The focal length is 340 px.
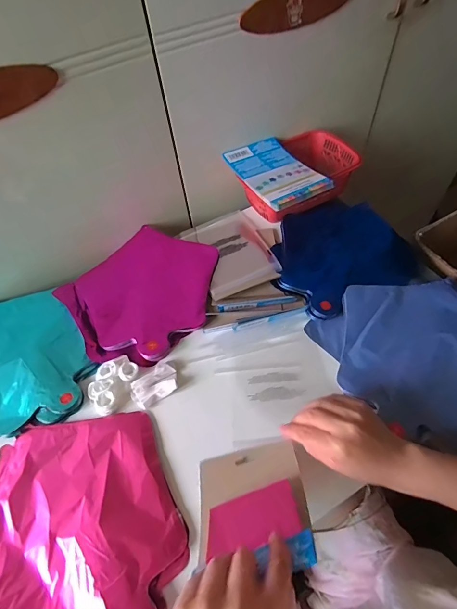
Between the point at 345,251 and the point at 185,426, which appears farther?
the point at 345,251

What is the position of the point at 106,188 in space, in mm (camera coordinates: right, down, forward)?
(-247, -234, 682)

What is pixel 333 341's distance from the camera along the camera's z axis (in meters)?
0.50

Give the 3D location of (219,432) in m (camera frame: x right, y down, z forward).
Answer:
(-0.012, 0.162, 0.428)

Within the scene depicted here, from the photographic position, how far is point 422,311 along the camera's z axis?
0.50 meters

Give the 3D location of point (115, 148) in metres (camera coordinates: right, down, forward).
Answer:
(-0.224, -0.309, 0.666)

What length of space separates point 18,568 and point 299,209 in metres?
0.65

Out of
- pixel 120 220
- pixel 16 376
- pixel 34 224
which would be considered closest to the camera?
pixel 16 376

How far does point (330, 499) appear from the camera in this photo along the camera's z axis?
1.538 feet

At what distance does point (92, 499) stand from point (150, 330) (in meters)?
0.22

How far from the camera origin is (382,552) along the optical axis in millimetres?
451

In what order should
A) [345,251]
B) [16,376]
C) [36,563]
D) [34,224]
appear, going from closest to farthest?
[36,563], [16,376], [345,251], [34,224]

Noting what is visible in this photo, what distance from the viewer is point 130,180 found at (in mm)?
692

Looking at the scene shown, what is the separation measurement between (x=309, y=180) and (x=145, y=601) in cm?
59.7

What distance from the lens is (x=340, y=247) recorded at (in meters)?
0.58

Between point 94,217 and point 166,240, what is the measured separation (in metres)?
0.18

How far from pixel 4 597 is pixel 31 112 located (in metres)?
0.70

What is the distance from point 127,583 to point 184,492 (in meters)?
0.10

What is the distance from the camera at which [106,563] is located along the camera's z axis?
348mm

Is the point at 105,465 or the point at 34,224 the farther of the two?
the point at 34,224

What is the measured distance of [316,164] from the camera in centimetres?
72.0

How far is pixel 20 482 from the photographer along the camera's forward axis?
0.41 metres

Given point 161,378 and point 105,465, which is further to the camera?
point 161,378
